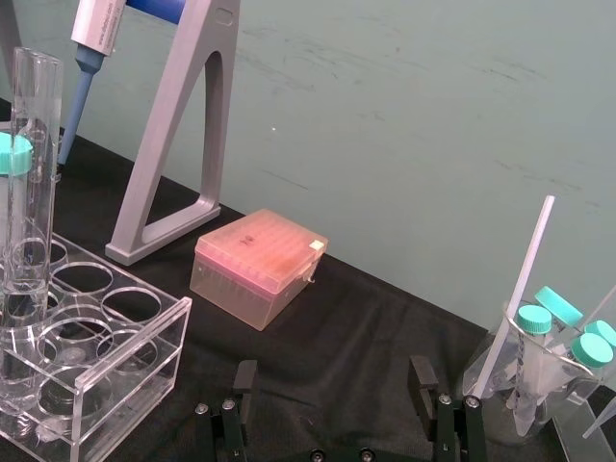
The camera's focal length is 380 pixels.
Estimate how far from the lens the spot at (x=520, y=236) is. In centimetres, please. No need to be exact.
67cm.
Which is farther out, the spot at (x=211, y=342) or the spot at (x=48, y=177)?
The spot at (x=211, y=342).
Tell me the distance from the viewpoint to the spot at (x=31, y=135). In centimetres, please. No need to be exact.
17cm.
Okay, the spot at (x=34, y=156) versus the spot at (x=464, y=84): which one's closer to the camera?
The spot at (x=34, y=156).
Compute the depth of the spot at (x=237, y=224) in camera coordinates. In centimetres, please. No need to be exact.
36cm.
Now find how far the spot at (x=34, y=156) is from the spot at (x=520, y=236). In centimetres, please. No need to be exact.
71cm.
